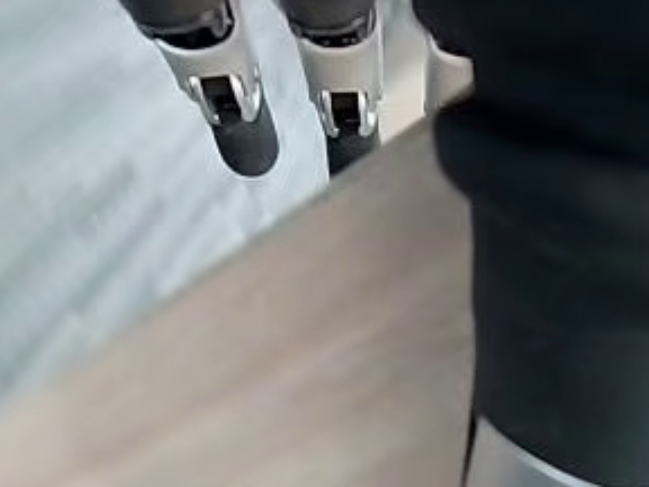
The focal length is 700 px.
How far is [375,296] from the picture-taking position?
3.05 inches

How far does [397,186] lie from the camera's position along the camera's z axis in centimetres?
7.4

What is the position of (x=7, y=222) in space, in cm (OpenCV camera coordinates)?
(-41.1, -2.1, 99.7)

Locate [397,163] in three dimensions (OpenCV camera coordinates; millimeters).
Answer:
(7, -8, 73)

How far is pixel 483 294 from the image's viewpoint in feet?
0.20

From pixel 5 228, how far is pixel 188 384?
98.0 cm

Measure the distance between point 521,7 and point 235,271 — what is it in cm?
4.3

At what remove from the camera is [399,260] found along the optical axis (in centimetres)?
7.5

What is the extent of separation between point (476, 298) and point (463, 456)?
28 mm

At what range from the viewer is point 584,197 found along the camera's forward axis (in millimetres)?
49

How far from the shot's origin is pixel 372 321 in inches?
3.09

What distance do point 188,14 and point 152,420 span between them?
0.230ft

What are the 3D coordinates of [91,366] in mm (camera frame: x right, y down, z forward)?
(-30, 16, 94)

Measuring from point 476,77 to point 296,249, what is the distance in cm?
2.9

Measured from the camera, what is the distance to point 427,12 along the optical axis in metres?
0.06

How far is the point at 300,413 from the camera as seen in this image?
3.36 inches

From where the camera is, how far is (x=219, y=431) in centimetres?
9.0
